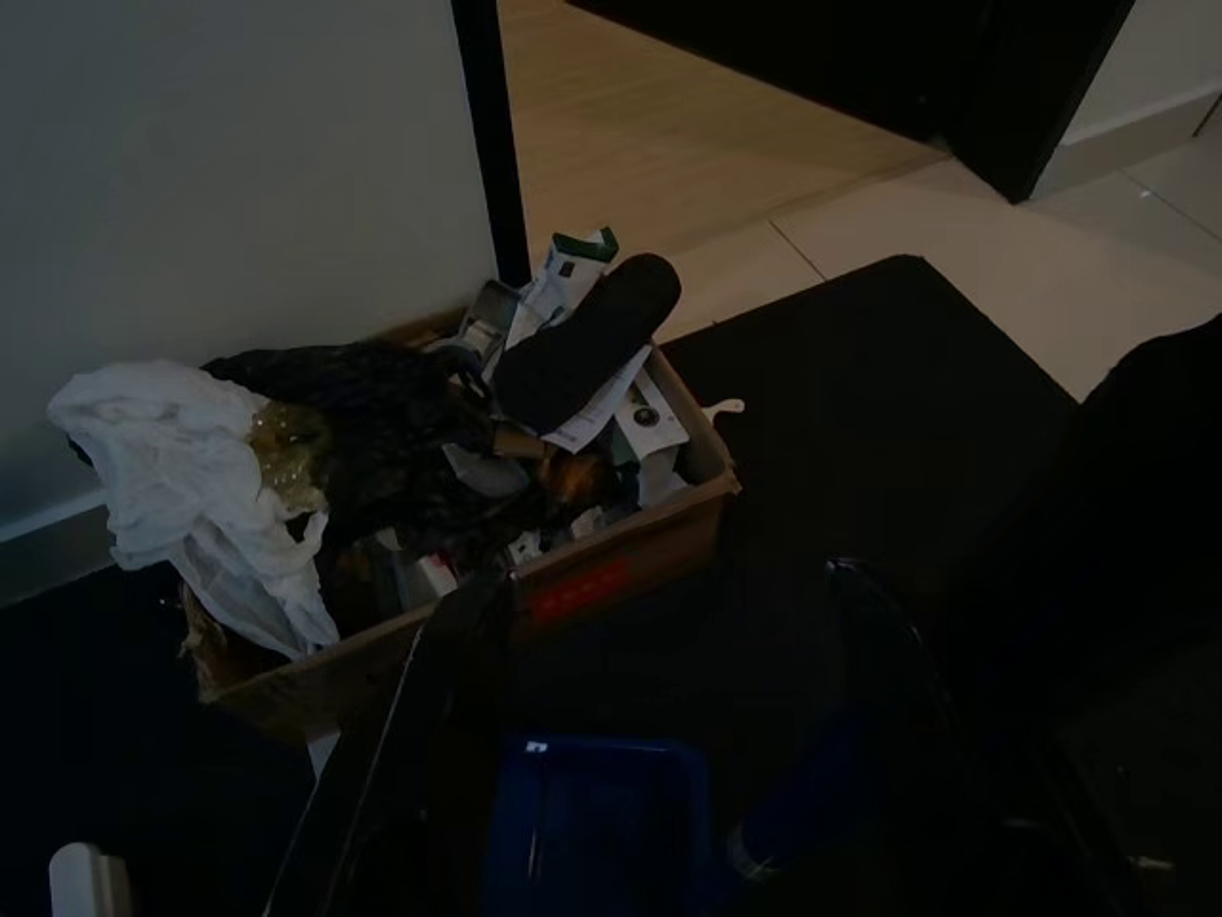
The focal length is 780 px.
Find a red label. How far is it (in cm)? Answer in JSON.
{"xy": [604, 581], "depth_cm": 68.7}
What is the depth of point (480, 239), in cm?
70.9
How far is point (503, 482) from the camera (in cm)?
63.4
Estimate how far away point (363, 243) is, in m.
0.650
